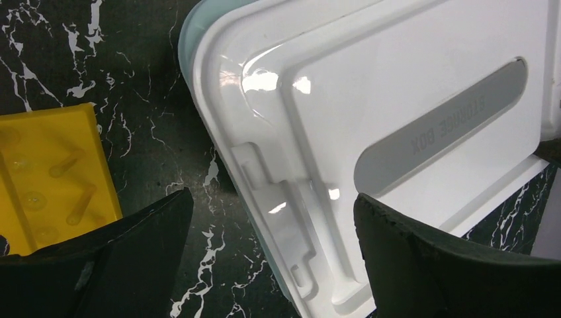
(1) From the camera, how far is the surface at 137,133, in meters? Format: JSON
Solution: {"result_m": 0.264}
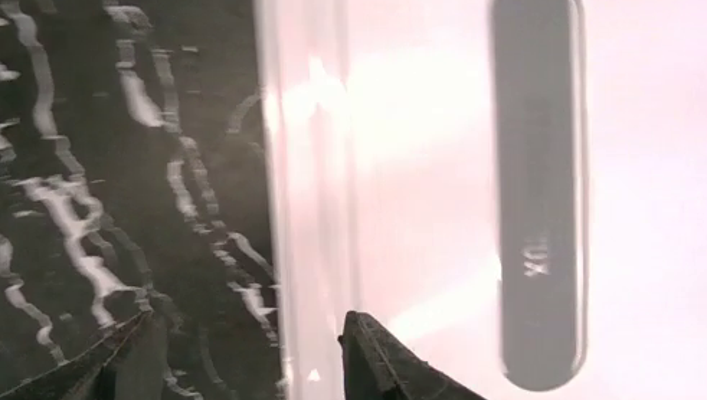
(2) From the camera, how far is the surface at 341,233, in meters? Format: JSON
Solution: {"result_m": 0.266}
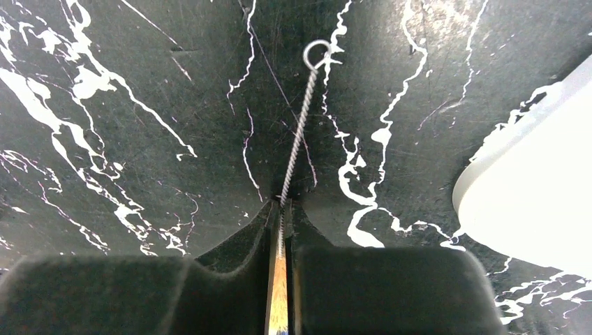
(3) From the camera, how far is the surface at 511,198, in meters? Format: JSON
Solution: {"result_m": 0.116}
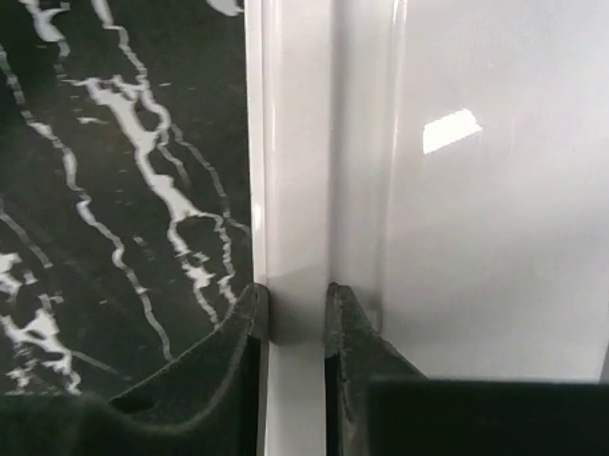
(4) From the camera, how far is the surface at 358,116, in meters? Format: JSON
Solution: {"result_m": 0.138}
